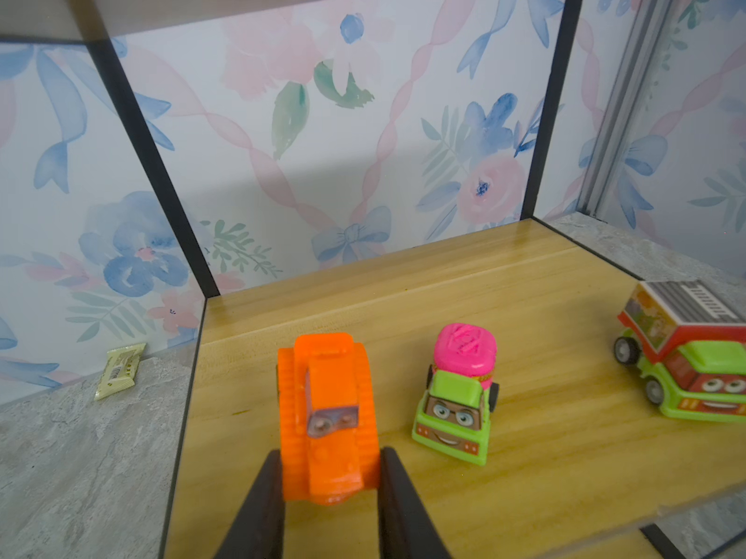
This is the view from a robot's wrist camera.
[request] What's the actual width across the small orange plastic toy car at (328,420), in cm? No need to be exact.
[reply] Best guess: 3cm.
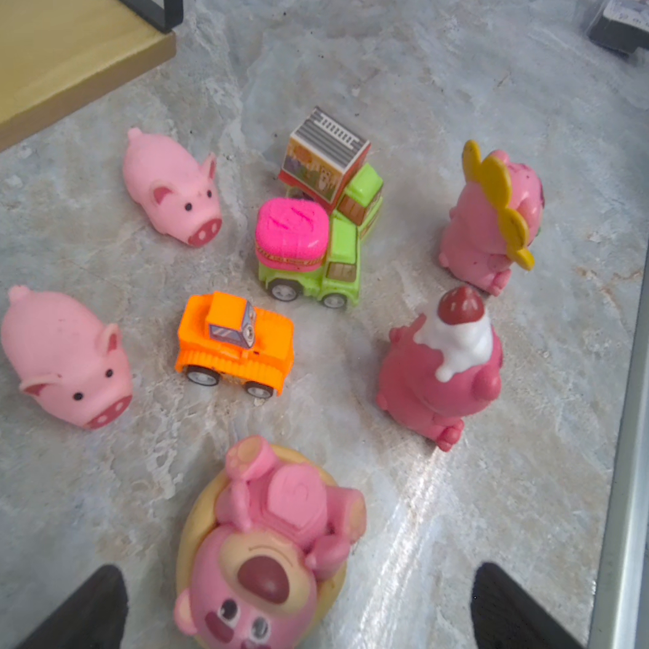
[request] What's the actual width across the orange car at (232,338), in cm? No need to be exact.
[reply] Best guess: 3cm.
